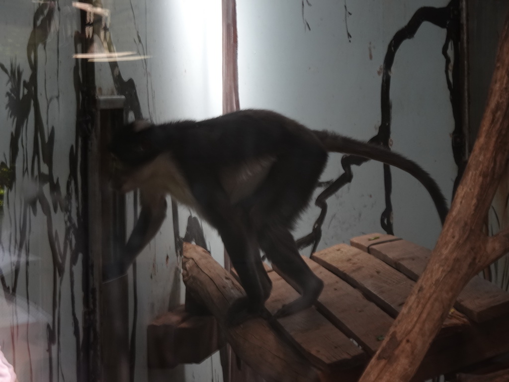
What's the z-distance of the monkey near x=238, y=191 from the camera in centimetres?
116.8 cm
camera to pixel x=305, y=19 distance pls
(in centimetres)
111.9 cm
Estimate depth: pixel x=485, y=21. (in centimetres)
112.9 cm
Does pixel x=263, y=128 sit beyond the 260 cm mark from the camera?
no
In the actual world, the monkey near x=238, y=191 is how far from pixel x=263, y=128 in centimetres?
11.7 cm
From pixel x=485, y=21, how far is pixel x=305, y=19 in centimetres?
29.6 cm
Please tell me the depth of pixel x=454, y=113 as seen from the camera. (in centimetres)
114.7 cm
